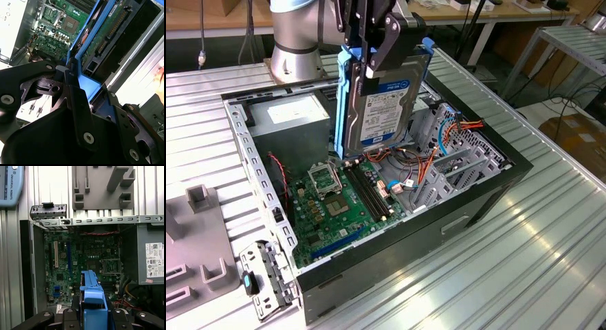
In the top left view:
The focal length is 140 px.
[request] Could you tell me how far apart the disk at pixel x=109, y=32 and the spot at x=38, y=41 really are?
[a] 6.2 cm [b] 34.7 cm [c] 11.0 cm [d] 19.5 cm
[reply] [b]
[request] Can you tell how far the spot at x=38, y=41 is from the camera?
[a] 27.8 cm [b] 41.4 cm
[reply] [b]
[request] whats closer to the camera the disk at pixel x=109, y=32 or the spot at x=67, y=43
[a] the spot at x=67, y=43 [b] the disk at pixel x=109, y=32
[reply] [b]
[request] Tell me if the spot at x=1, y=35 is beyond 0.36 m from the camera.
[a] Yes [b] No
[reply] [b]
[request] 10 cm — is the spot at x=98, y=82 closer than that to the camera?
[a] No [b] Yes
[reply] [a]
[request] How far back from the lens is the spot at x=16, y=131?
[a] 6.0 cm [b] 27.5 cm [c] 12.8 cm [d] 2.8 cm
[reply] [a]
